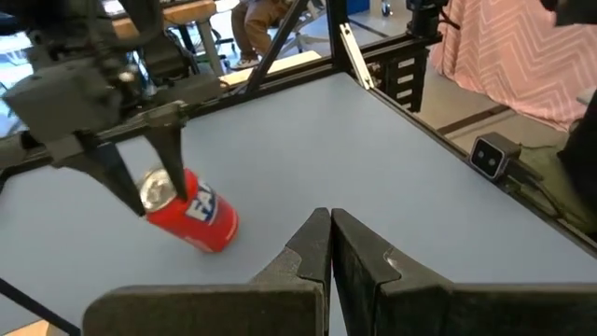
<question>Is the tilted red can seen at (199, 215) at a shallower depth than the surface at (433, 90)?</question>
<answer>Yes.</answer>
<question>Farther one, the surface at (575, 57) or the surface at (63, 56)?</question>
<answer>The surface at (575, 57).</answer>
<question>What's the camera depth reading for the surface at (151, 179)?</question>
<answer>28.9 cm.</answer>
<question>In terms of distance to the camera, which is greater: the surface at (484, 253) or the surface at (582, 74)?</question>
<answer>The surface at (582, 74).</answer>
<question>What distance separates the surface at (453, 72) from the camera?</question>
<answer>269.5 cm.</answer>
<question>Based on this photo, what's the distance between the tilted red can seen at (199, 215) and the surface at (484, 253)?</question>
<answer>31.6 cm.</answer>
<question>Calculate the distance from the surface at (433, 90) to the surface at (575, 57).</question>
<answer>96.1 cm.</answer>
